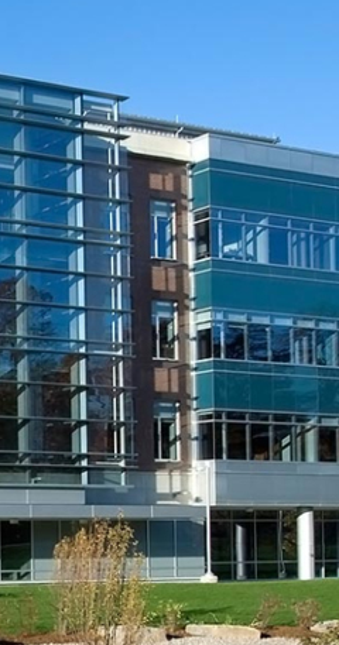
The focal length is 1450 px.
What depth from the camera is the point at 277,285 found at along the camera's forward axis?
53.9 meters

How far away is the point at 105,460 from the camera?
161 ft

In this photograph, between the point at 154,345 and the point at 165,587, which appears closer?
the point at 165,587

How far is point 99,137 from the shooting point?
166 feet

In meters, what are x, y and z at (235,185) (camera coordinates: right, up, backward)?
(2.44, 5.10, -53.93)

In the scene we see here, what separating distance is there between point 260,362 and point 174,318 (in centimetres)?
357

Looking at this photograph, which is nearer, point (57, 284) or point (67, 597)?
point (67, 597)

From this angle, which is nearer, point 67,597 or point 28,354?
point 67,597

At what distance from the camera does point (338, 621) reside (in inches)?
903

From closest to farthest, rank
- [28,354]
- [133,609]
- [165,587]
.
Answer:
[133,609], [165,587], [28,354]

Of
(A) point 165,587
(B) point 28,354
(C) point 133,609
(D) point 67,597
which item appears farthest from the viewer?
(B) point 28,354

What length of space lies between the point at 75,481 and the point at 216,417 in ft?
22.1

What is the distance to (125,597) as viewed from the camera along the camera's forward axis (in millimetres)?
14406

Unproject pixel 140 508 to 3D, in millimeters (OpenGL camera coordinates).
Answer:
(-991, -6383, -49939)

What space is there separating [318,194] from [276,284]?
14.6 ft

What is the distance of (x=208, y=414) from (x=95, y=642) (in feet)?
128

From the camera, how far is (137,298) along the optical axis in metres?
53.0

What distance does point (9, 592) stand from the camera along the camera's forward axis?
3302cm

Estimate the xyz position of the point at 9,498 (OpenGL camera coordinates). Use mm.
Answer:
(-5089, -5603, -46341)

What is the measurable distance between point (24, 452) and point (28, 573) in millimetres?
4029

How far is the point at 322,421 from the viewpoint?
180ft

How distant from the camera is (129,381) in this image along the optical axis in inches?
2000

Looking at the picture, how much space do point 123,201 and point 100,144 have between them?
2128 mm
